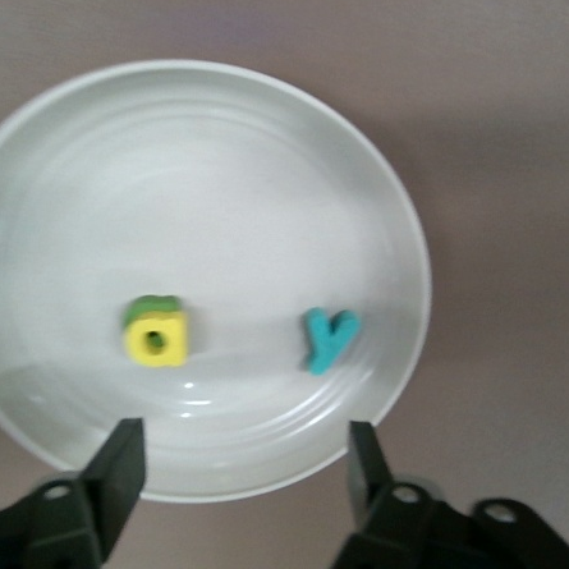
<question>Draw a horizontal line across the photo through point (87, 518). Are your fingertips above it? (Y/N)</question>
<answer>Y.</answer>
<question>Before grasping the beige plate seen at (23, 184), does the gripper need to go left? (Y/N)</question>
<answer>Y.</answer>
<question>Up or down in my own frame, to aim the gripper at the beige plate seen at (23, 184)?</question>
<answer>up</answer>
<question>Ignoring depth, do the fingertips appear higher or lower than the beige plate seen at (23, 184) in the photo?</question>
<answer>Lower.</answer>
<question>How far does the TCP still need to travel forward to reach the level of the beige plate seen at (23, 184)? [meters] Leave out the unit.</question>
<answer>0.040</answer>
